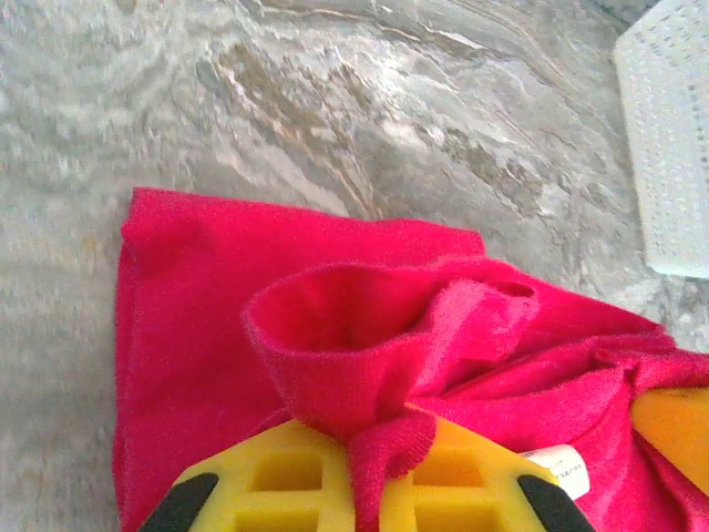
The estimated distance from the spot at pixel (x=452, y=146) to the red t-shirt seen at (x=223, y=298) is 201 millimetres.
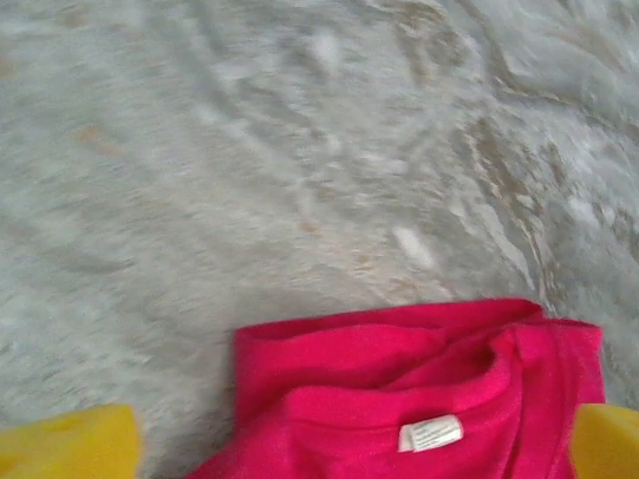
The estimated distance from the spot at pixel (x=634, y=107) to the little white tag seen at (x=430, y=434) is 319 millimetres.
